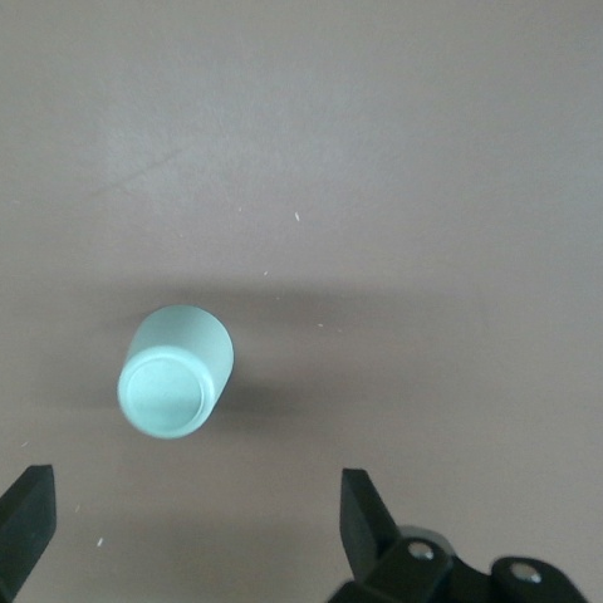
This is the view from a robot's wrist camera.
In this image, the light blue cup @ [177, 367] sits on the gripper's left.
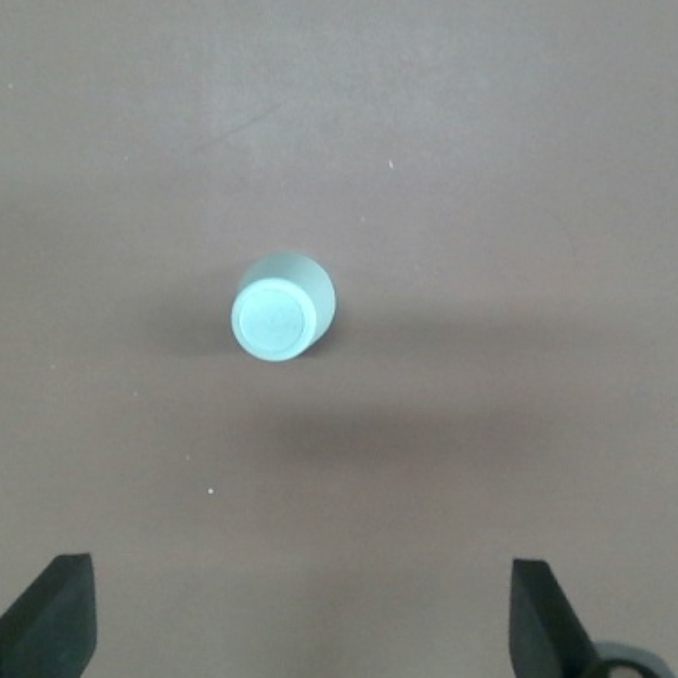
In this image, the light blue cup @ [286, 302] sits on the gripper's left.
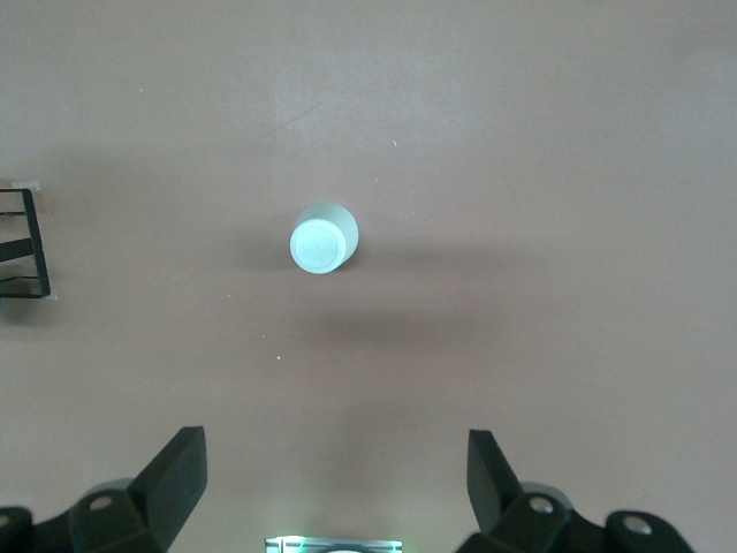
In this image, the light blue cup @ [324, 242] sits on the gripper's left.
